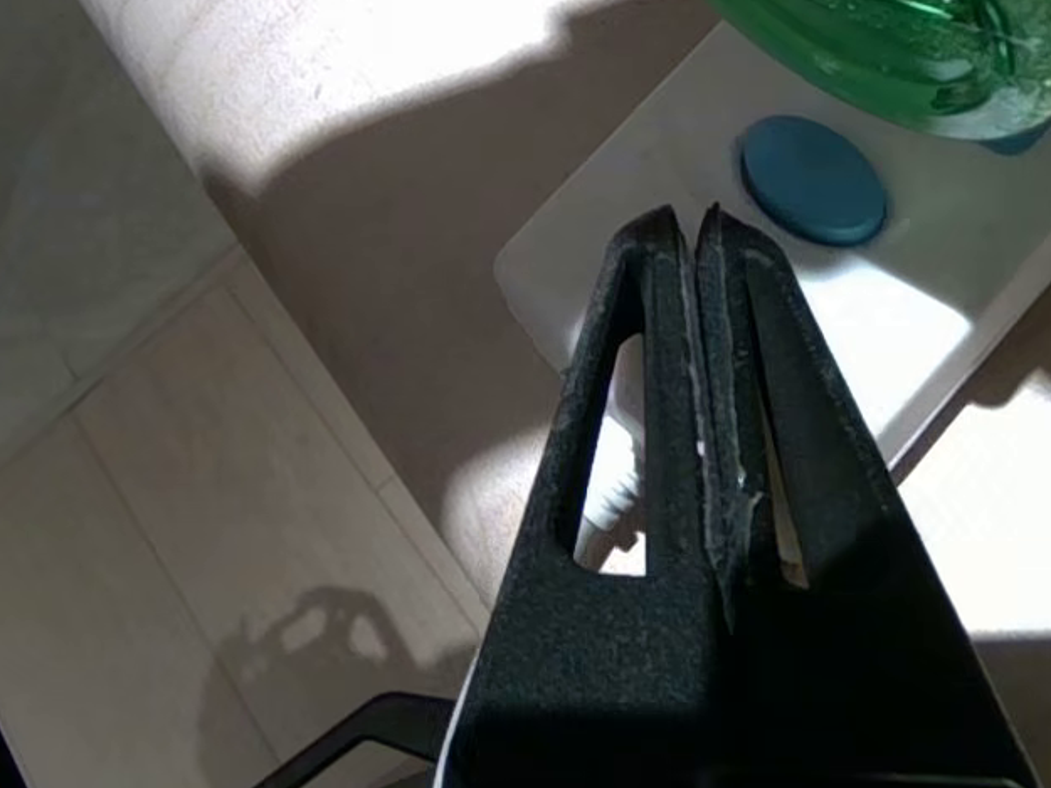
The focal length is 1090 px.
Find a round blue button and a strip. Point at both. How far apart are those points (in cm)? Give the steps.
Round blue button: at (813, 182), depth ~ 13.0 cm
Strip: at (942, 252), depth ~ 12.9 cm
Difference in the image plane ~ 1.7 cm
Depth difference = 13.0 - 12.9 = 0.1 cm
Distance = sqrt(difference in the image plane**2 + depth difference**2) = sqrt(1.7**2 + 0.1**2) = 1.7 cm
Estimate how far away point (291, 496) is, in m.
0.943
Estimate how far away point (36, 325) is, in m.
1.080
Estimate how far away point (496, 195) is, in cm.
17.7
